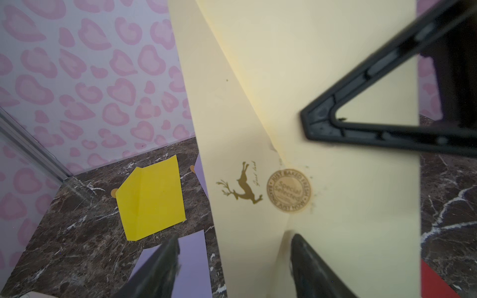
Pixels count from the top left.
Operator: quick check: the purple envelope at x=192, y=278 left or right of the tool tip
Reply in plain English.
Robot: Left, no doubt.
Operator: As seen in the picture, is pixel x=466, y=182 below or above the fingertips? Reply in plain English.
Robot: Pixel x=466, y=182 appears above the fingertips in the picture.
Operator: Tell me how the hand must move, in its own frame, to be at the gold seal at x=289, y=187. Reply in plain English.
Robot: 3 centimeters right, 3 centimeters up and 1 centimeter forward, gripper frame.
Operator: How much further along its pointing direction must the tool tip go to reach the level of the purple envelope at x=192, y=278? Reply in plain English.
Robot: Roughly 11 centimeters ahead of the tips.
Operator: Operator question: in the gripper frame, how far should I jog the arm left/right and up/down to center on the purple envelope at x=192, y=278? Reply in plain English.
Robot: The sideways and vertical offset from the gripper's axis to the purple envelope at x=192, y=278 is 7 centimeters left and 24 centimeters down.
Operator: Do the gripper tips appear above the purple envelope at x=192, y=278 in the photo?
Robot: Yes.
